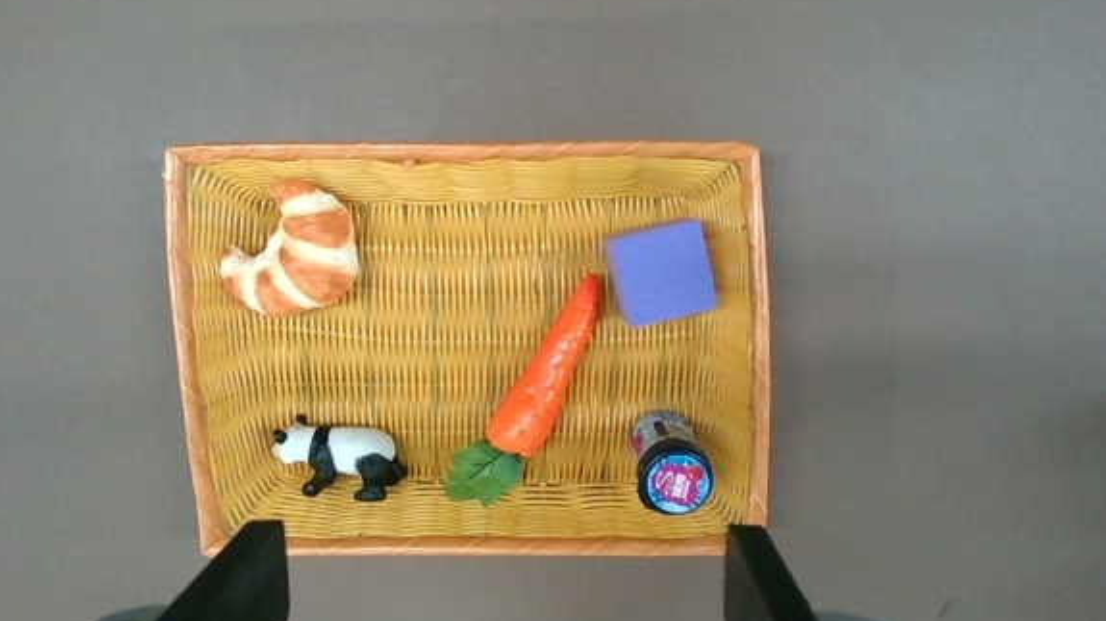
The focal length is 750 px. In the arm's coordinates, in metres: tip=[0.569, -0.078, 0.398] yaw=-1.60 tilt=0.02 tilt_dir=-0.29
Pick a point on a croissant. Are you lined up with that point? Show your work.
Croissant: at (304, 270)
Spot straight below the gripper: (537, 332)
Gap right in the picture ≈ -0.156 m
Gap up in the picture ≈ 0.052 m
Picture right, in the arm's axes = (cos(yaw), sin(yaw)) = (cos(-1.60), sin(-1.60)) = (-0.029, -1.000)
Picture up, in the arm's axes = (-sin(yaw), cos(yaw)) = (1.000, -0.029)
Move = gap right × picture right + gap up × picture up = -0.156 × (-0.029, -1.000) + 0.052 × (1.000, -0.029) = (0.057, 0.154) m
Target = tip + move = (0.569, -0.078) + (0.057, 0.154) = (0.626, 0.076) m
Length of the move = √(0.057² + 0.154²) = 0.164 m
Lined up (within 0.02 m)? 0.164 ≥ 0.02, so no
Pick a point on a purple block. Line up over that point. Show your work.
Purple block: at (658, 264)
Spot straight below the gripper: (537, 332)
Gap right in the picture ≈ 0.083 m
Gap up in the picture ≈ 0.052 m
Picture right, in the arm's axes = (cos(yaw), sin(yaw)) = (cos(-1.60), sin(-1.60)) = (-0.029, -1.000)
Picture up, in the arm's axes = (-sin(yaw), cos(yaw)) = (1.000, -0.029)
Move = gap right × picture right + gap up × picture up = 0.083 × (-0.029, -1.000) + 0.052 × (1.000, -0.029) = (0.050, -0.085) m
Target = tip + move = (0.569, -0.078) + (0.050, -0.085) = (0.619, -0.163) m
Length of the move = √(0.050² + (-0.085)²) = 0.099 m
Already lined up (within 0.02 m)? 0.099 ≥ 0.02, so no
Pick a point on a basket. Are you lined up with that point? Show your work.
Basket: at (479, 235)
Spot straight below the gripper: (537, 332)
Gap right in the picture ≈ -0.041 m
Gap up in the picture ≈ 0.073 m
Picture right, in the arm's axes = (cos(yaw), sin(yaw)) = (cos(-1.60), sin(-1.60)) = (-0.029, -1.000)
Picture up, in the arm's axes = (-sin(yaw), cos(yaw)) = (1.000, -0.029)
Move = gap right × picture right + gap up × picture up = -0.041 × (-0.029, -1.000) + 0.073 × (1.000, -0.029) = (0.074, 0.039) m
Target = tip + move = (0.569, -0.078) + (0.074, 0.039) = (0.643, -0.039) m
Length of the move = √(0.074² + 0.039²) = 0.084 m
Lined up (within 0.02 m)? 0.084 ≥ 0.02, so no
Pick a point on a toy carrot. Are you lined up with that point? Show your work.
Toy carrot: at (483, 470)
Spot straight below the gripper: (537, 332)
Gap right in the picture ≈ -0.039 m
Gap up in the picture ≈ -0.094 m
Picture right, in the arm's axes = (cos(yaw), sin(yaw)) = (cos(-1.60), sin(-1.60)) = (-0.029, -1.000)
Picture up, in the arm's axes = (-sin(yaw), cos(yaw)) = (1.000, -0.029)
Move = gap right × picture right + gap up × picture up = -0.039 × (-0.029, -1.000) + (-0.094) × (1.000, -0.029) = (-0.093, 0.042) m
Target = tip + move = (0.569, -0.078) + (-0.093, 0.042) = (0.476, -0.036) m
Length of the move = √((-0.093)² + 0.042²) = 0.102 m
Lined up (within 0.02 m)? 0.102 ≥ 0.02, so no
